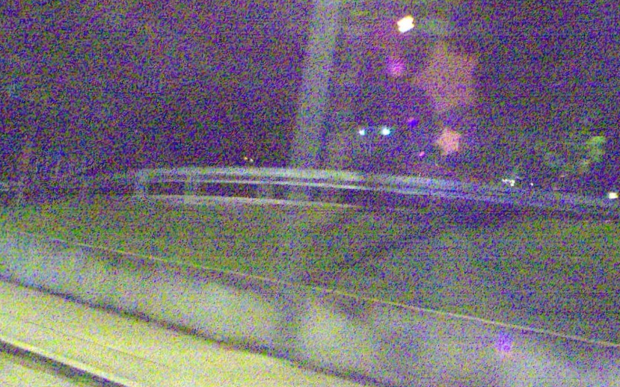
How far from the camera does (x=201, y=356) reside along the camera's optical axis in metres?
9.07

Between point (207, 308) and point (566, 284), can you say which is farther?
point (207, 308)

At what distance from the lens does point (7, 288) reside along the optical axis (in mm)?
14174

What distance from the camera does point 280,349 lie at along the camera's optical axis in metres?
9.29

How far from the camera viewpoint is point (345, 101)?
12.0 metres

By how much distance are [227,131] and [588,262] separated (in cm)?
3024

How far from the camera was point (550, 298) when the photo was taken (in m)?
8.09

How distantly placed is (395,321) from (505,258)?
2221 millimetres

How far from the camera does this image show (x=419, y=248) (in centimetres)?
1053

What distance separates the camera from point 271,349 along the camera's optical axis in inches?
379

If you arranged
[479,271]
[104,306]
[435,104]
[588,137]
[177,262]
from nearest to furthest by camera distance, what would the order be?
[479,271] → [177,262] → [104,306] → [588,137] → [435,104]

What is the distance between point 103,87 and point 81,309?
7376mm

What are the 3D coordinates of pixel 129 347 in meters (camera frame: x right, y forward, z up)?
(-2.14, 9.35, -1.80)

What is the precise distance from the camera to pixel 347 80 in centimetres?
1206

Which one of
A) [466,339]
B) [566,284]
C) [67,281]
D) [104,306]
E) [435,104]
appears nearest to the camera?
[466,339]

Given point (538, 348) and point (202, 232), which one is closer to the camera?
point (538, 348)

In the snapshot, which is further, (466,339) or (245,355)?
(245,355)

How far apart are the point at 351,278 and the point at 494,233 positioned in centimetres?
278

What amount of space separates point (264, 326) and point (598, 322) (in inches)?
172

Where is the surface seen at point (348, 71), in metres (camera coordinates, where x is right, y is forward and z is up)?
(0.65, 12.08, 1.87)

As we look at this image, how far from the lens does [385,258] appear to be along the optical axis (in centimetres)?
1049

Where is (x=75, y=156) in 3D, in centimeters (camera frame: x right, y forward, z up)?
(-1303, 4542, 192)

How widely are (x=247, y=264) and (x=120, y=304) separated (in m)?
2.57
